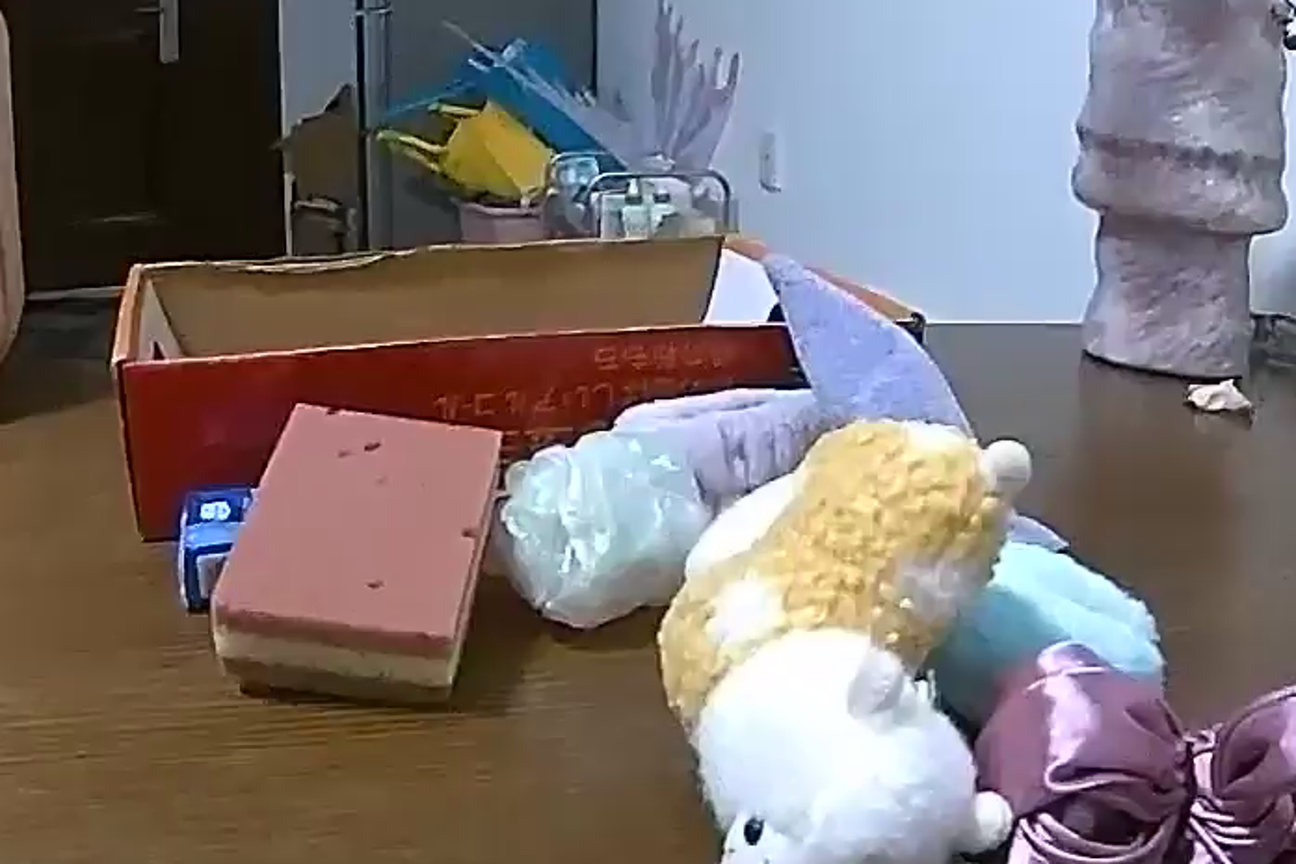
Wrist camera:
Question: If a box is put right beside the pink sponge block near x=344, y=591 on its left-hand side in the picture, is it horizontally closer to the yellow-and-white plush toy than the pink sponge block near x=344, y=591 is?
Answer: no

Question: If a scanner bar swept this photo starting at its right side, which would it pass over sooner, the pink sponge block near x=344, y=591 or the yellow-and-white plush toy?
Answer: the yellow-and-white plush toy

